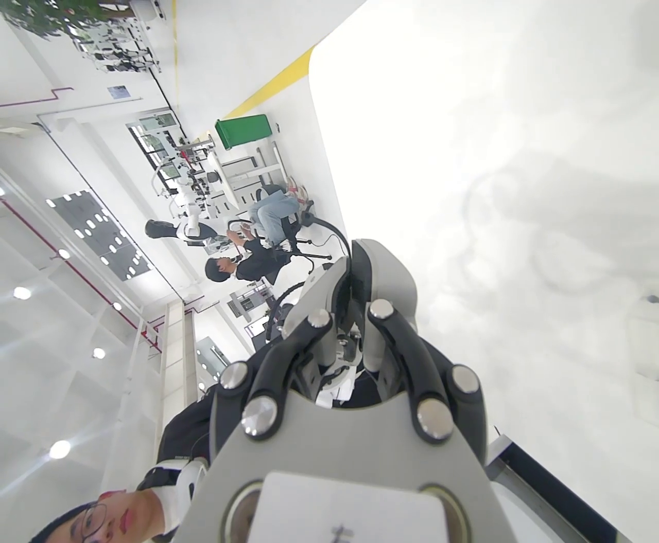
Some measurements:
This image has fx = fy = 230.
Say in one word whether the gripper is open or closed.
Closed
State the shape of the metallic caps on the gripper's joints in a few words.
Round, like discs.
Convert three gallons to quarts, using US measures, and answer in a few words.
12 quarts
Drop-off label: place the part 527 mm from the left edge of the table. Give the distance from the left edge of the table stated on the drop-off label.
The label says 527 mm from the left edge.
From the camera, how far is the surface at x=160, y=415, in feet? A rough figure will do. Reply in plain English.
15ft, roughly.
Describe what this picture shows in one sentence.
A grey and black robotic gripper is seen up close over a white surface in a bright indoor workspace, with people and equipment in the background, and the view is turned sideways.
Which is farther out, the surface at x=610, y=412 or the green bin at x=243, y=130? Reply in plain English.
It's the green bin at x=243, y=130.
